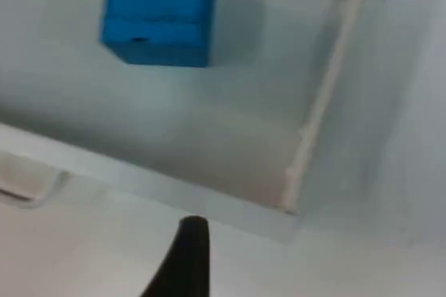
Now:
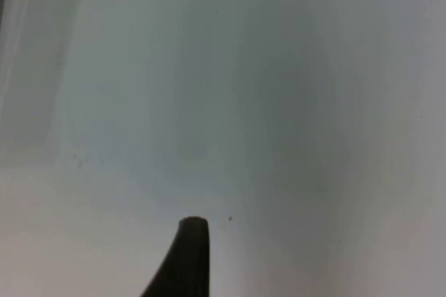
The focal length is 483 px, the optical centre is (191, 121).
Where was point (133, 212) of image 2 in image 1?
out of view
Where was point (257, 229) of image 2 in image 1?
out of view
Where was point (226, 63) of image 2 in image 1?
out of view
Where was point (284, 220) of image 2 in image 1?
out of view
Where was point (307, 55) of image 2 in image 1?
out of view
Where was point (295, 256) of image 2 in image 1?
out of view
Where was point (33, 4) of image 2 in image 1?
[367, 25]
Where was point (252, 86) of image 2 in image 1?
out of view
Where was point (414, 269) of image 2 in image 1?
out of view
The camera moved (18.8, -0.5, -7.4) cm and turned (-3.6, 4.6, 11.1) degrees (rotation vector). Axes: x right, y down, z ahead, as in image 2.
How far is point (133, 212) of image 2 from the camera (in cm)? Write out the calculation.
Match in image 1: out of view, so can't triangulate
Estimated depth ≈ 33.8 cm
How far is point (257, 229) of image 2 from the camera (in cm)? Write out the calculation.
Match in image 1: out of view, so can't triangulate
Estimated depth ≈ 33.0 cm
